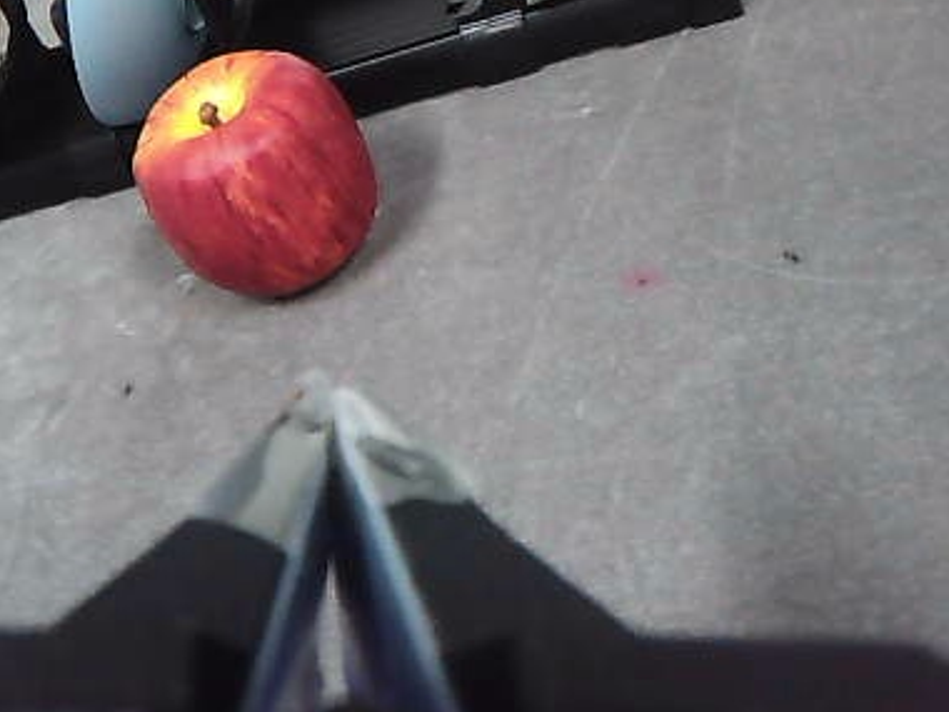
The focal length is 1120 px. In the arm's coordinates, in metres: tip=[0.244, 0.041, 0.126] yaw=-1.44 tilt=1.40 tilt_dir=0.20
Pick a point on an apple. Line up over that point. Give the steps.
Apple: at (255, 173)
Going straight down, the gripper lands: below the image
Error right in the image ≈ -0.044 m
Error up in the image ≈ 0.170 m
Image right, in the arm's axes = (cos(yaw), sin(yaw)) = (cos(-1.44), sin(-1.44)) = (0.130, -0.991)
Image up, in the arm's axes = (-sin(yaw), cos(yaw)) = (0.991, 0.130)
Move = error right × image right + error up × image up = -0.044 × (0.130, -0.991) + 0.170 × (0.991, 0.130) = (0.163, 0.066) m
New position = tip + move = (0.244, 0.041) + (0.163, 0.066) = (0.407, 0.107) m
Length of the move = √(0.163² + 0.066²) = 0.176 m
Lined up already (within 0.02 m)? 0.176 ≥ 0.02, so no
